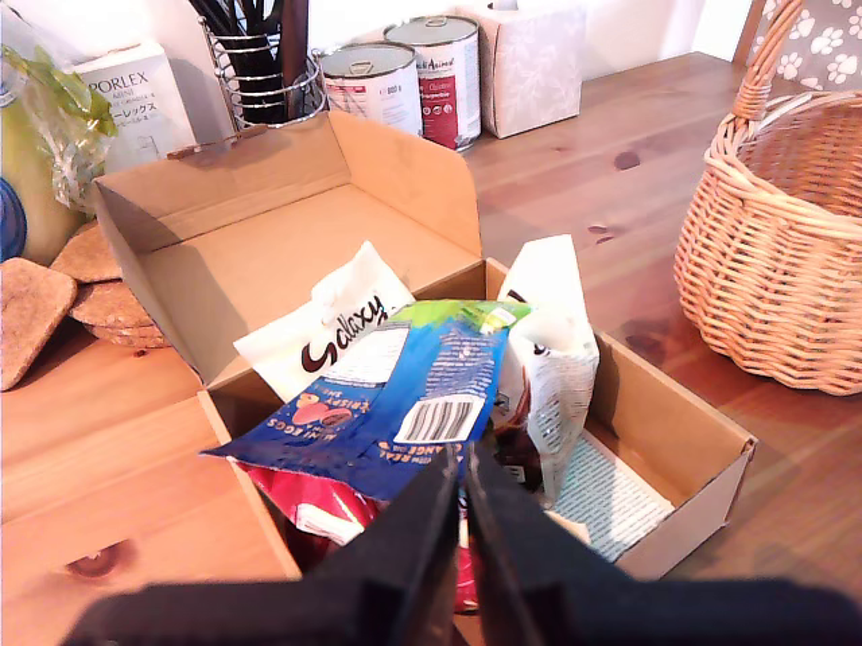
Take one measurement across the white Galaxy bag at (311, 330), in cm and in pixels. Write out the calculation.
Actual span ≈ 10.2 cm
Endpoints: (258, 374), (389, 268)
Apparent span = √((389 − 258)² + (374 − 268)²) = 169 px
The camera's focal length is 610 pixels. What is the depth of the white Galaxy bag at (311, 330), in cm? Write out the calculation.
Distance = focal length × actual span ÷ apparent span = 610 × 10.2 ÷ 169 = 36.8 cm
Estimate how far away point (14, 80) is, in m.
0.442
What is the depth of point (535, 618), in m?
0.070
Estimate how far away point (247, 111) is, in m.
0.595
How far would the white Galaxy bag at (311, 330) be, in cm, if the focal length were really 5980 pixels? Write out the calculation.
Distance = focal length × actual span ÷ apparent span = 5980 × 10.2 ÷ 169 = 360.9 cm
